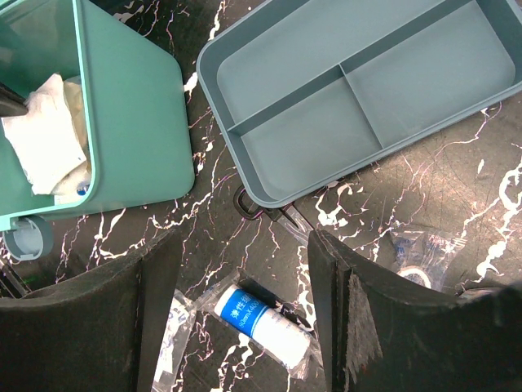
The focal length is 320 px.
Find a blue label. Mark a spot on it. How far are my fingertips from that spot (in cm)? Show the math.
Where the fingertips would meet: at (244, 235), depth: about 14.9 cm
Blue label: at (243, 310), depth: about 27.1 cm
Forward = object depth - fingertip depth = 27.1 - 14.9 = 12.2 cm
Right of the fingertips: about -0.7 cm
Down from the fingertips: about 7.7 cm
Total distance = sqrt(forward^2 + right^2 + down^2) = sqrt(12.2^2 + (-0.7)^2 + 7.7^2) = 14.4 cm
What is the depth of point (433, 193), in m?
0.24
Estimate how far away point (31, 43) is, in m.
0.28
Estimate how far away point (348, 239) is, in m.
0.27
